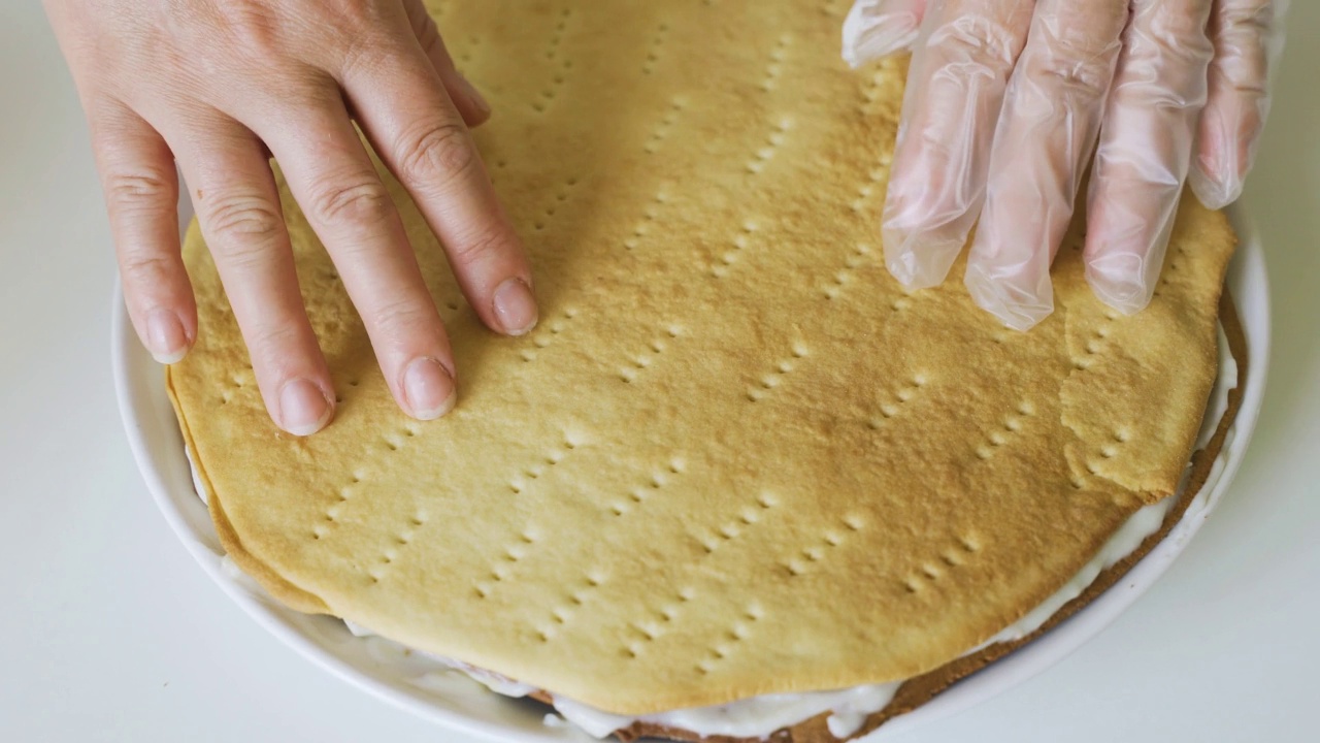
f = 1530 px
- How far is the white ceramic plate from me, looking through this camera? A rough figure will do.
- Its depth is about 0.36 m.
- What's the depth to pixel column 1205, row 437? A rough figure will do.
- 0.40 m from the camera.
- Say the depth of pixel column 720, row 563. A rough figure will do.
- About 0.36 m from the camera.
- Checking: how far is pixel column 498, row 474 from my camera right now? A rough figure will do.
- About 0.38 m from the camera.
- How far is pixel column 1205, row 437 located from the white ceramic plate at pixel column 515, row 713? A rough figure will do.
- Looks like 0.19 m.
